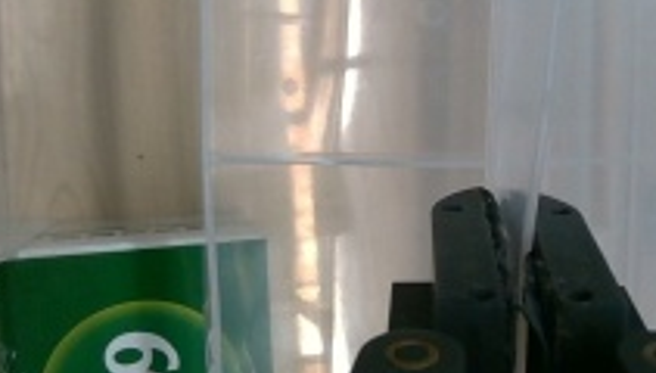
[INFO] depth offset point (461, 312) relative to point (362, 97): -0.185 metres
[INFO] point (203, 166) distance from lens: 0.268 metres
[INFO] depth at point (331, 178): 0.266 metres
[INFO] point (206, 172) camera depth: 0.268 metres
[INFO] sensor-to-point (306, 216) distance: 0.267 metres
